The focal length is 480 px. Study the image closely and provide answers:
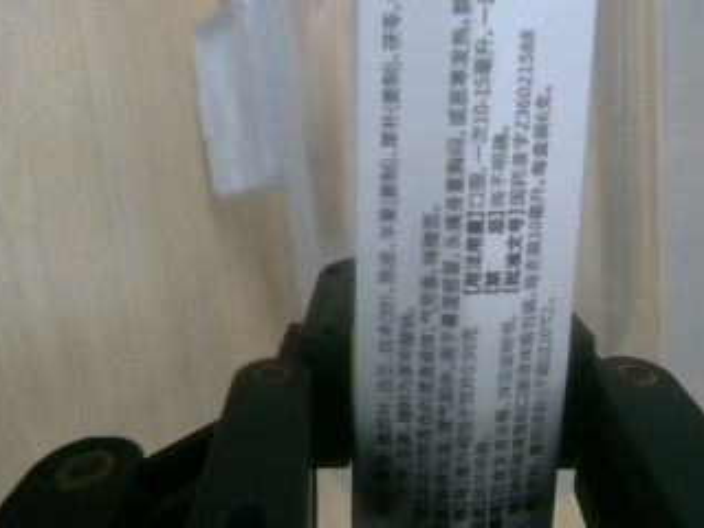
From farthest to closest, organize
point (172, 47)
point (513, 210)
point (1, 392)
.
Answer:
point (1, 392), point (172, 47), point (513, 210)

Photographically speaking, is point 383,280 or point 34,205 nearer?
point 383,280

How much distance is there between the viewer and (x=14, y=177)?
0.255 meters

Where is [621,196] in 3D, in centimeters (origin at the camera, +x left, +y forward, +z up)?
(-16.2, 27.7, 4.0)

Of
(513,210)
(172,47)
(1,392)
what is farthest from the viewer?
(1,392)

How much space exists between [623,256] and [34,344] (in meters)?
0.345

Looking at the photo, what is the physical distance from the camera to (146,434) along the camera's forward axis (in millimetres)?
285

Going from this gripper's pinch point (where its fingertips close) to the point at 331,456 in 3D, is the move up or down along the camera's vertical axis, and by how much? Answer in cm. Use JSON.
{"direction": "down", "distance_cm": 2.5}

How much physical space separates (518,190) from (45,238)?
272 mm

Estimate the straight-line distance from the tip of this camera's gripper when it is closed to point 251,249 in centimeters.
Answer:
17.3

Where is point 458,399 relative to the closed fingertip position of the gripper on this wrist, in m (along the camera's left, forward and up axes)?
(0.000, -0.045, -0.013)

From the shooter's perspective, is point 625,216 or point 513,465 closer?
point 513,465

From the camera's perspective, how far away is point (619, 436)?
60mm

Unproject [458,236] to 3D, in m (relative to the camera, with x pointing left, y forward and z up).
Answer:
(-0.014, 0.062, 0.004)

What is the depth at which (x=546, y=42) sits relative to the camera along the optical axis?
0.057 metres

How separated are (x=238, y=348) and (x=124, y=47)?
6.65 inches

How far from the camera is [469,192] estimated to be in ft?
0.198

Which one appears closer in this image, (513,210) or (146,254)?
(513,210)

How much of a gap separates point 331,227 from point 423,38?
21.2cm

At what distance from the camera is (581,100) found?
0.195 feet

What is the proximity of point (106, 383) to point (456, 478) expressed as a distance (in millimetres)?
262

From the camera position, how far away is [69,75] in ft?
0.813

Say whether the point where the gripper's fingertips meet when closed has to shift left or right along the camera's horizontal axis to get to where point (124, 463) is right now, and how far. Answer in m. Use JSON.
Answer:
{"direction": "left", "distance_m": 0.043}

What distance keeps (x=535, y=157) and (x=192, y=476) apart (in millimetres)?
64

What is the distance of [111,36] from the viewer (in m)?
0.246

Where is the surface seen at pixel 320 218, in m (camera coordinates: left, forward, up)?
(0.017, 0.267, 0.025)

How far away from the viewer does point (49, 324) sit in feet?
0.886
